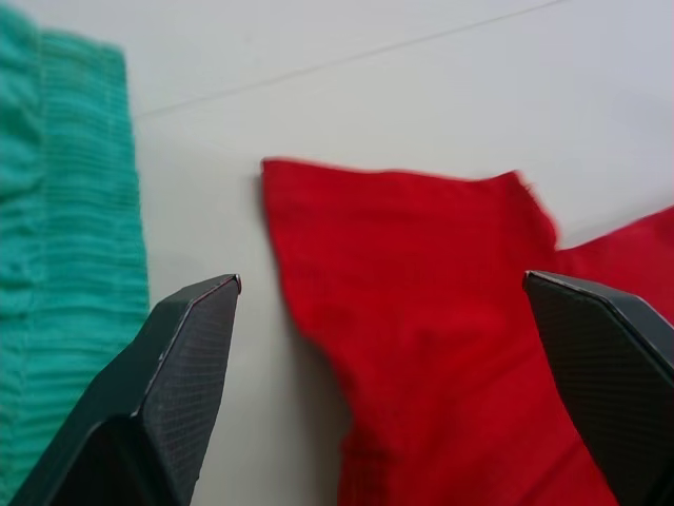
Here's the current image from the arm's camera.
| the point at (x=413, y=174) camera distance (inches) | 6.8 |
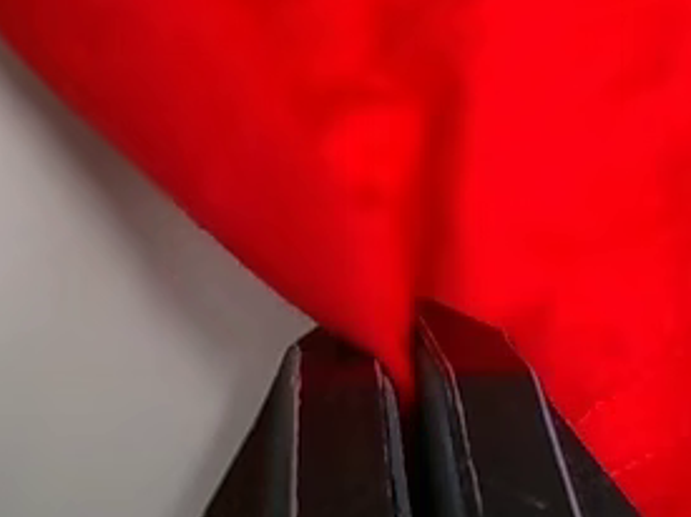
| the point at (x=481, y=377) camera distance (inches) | 2.9 |
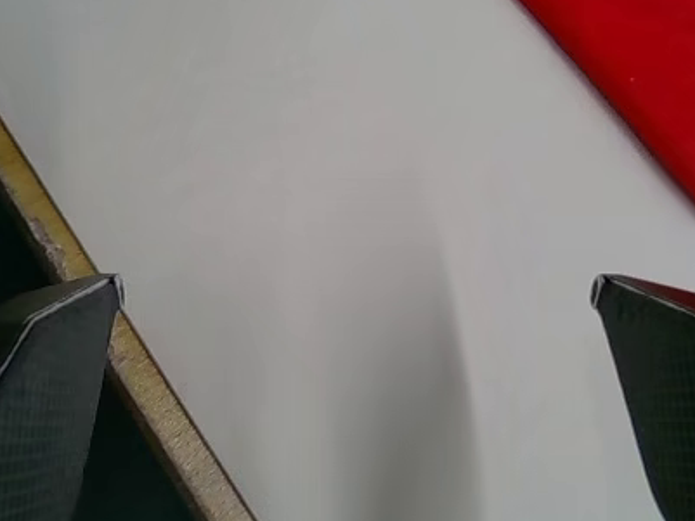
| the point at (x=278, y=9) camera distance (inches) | 5.8 |
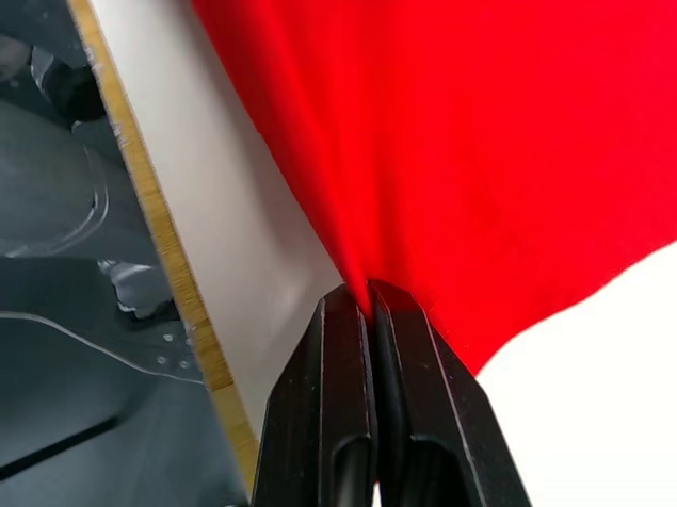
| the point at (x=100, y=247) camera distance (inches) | 13.8 |
